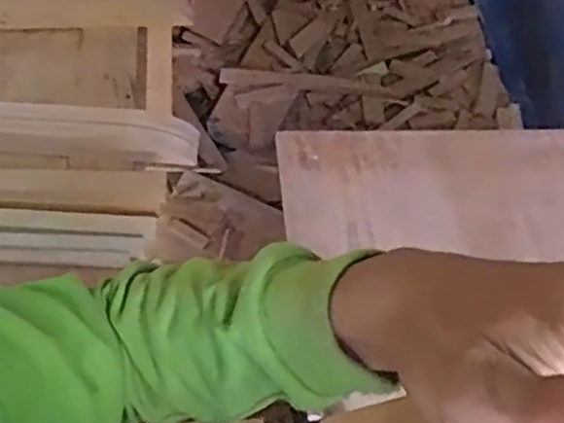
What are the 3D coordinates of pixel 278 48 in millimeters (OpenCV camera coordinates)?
(-10, -444, 1791)

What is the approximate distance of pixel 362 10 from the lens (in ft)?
6.687

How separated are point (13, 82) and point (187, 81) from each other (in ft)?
2.922

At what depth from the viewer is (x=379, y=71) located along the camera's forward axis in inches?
74.10

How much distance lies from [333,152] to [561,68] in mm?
1079

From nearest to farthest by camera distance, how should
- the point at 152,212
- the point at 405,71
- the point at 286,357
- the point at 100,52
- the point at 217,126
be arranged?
the point at 286,357 < the point at 152,212 < the point at 100,52 < the point at 217,126 < the point at 405,71

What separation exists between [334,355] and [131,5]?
0.855m

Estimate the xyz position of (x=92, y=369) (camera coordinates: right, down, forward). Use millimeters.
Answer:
(-102, 85, 356)

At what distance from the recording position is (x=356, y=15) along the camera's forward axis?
2.018 m

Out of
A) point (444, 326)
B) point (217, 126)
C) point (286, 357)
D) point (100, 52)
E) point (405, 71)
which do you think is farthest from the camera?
point (405, 71)

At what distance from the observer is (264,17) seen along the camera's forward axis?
1.870 meters

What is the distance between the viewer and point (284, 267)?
32.7 centimetres

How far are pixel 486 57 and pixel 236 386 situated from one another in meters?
1.829

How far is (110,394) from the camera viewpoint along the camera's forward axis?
368 millimetres

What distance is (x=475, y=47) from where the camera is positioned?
200.2cm

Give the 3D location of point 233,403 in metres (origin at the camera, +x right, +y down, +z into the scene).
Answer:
(-0.027, 0.100, 0.365)

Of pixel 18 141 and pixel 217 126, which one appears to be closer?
pixel 18 141

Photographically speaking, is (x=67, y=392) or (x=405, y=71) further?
(x=405, y=71)

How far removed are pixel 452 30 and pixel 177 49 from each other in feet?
2.674

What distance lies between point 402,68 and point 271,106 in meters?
0.422

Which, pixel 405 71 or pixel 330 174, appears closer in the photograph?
pixel 330 174

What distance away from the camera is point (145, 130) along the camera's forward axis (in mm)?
862

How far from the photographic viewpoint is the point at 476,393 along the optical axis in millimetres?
213
